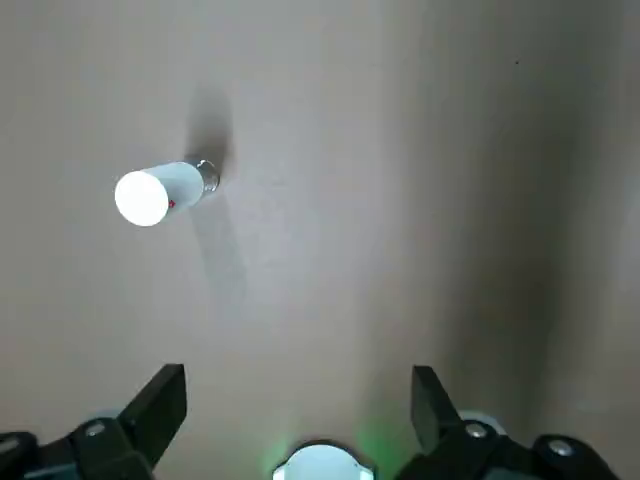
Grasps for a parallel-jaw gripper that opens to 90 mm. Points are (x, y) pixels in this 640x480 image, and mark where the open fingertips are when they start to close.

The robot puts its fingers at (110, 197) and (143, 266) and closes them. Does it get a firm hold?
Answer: No

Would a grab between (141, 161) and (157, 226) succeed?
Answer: Yes

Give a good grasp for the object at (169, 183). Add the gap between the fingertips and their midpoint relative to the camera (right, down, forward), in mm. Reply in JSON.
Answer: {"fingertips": [[139, 161], [170, 226]], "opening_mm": 79, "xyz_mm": [-189, -58, 438]}

